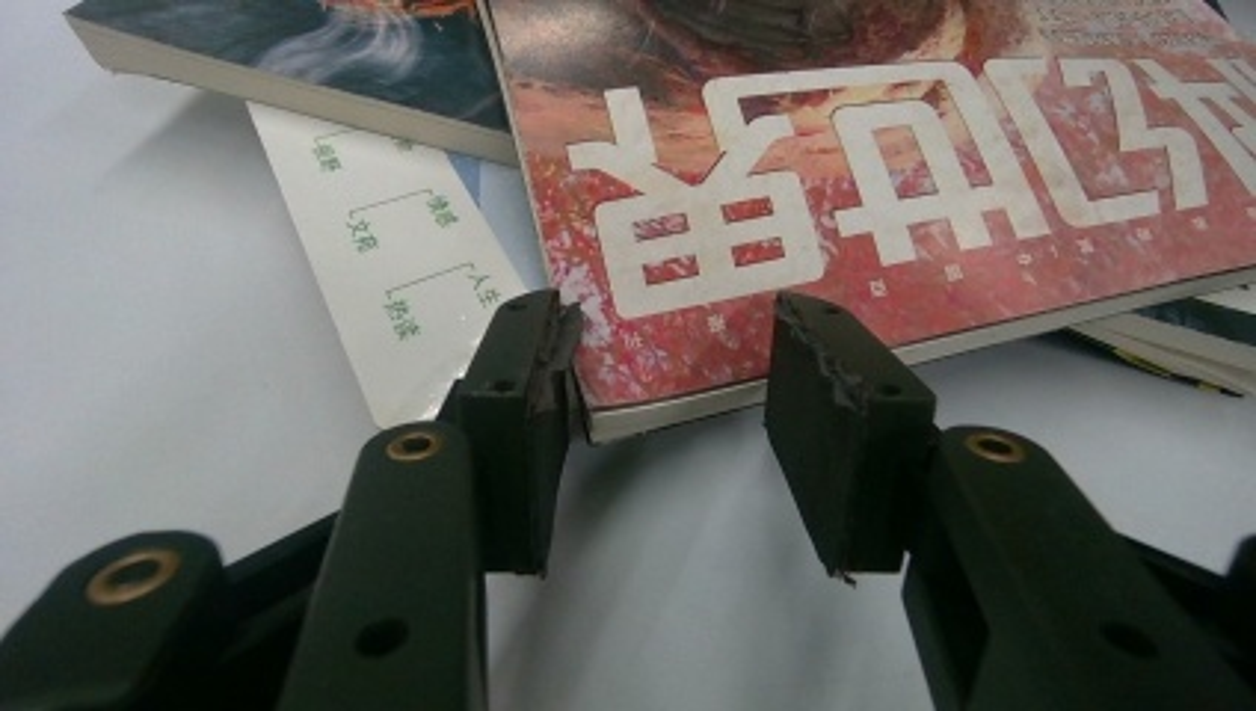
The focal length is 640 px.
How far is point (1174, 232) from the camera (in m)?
0.120
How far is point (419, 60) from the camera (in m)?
0.137
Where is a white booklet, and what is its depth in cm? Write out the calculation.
Pixel: (377, 253)
Edge pixels: (312, 271), (474, 206)
Size in the image = √((474 - 312)² + (271 - 206)²) = 175 px
Actual size ≈ 3.2 cm
Distance from the camera = focal length × actual size / size in the image = 640 × 3.2 / 175 = 11.7 cm
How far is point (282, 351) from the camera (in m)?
0.124
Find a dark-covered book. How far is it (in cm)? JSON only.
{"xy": [297, 60], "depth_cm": 13.3}
